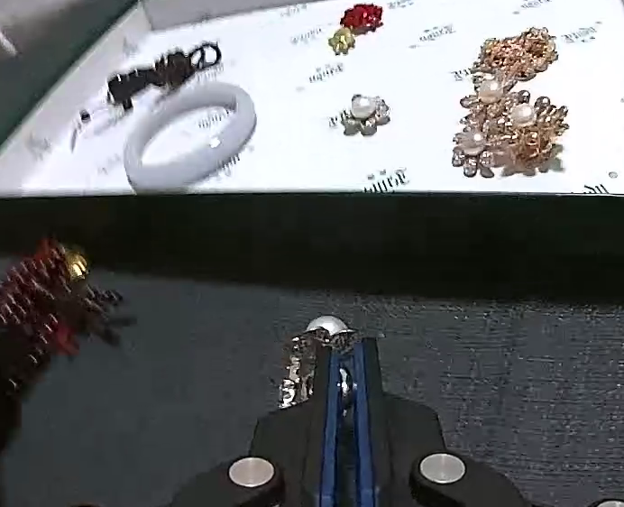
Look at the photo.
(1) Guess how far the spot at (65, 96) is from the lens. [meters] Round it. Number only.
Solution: 0.31
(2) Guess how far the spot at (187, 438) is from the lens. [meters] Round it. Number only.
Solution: 0.16
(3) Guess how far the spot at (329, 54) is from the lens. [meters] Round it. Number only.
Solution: 0.27
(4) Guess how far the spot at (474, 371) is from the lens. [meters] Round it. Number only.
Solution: 0.14
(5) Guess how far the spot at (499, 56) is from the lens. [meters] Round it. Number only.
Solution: 0.22
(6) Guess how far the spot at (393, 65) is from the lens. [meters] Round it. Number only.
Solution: 0.25
